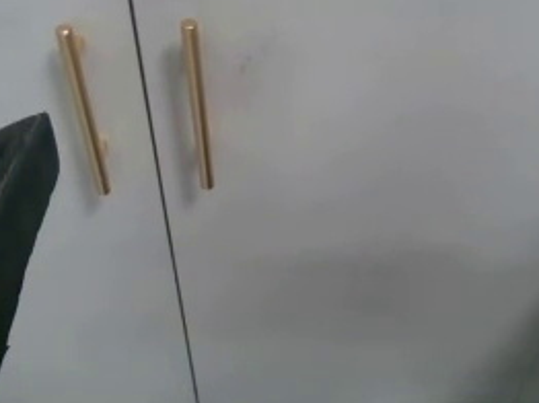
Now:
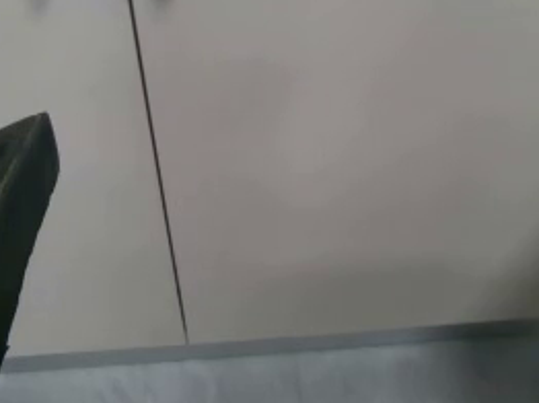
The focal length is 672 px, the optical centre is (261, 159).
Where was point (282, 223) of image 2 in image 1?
[282, 346]
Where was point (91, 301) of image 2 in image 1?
[123, 402]
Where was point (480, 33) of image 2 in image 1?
[440, 219]
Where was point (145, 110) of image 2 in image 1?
[172, 275]
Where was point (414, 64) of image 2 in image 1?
[388, 240]
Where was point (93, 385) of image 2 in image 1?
out of view
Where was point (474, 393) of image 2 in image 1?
out of view
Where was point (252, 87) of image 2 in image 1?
[258, 259]
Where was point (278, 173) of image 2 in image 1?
[279, 313]
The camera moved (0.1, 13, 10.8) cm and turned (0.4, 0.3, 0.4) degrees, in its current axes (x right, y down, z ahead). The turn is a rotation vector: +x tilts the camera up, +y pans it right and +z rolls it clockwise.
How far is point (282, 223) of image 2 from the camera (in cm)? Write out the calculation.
Same point in image 1: (282, 346)
Lens distortion: small
Corrected for the turn = (282, 346) rotated by (-0.4, -0.3, -0.4) degrees = (280, 351)
Disparity in y = 351 - 223 = 128 px
Pixels from centre = 351 - 159 = 192 px
Depth = (focal length * move down - pixels from centre * move ahead) / disparity = (672 * 13 - 192 * 10.8) / 128 = (8736 - 2073.6) / 128 = 6662.4 / 128 = 52.0 cm
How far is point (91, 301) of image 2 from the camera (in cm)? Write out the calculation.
Same point in image 1: (123, 402)
Lens distortion: small
Corrected for the turn = (123, 402) rotated by (-0.4, -0.3, -0.4) degrees = (121, 409)
Disparity in y = 409 - 301 = 108 px
Pixels from centre = 409 - 159 = 250 px
Depth = (focal length * move down - pixels from centre * move ahead) / disparity = (672 * 13 - 250 * 10.8) / 108 = (8736 - 2700) / 108 = 6036 / 108 = 55.9 cm
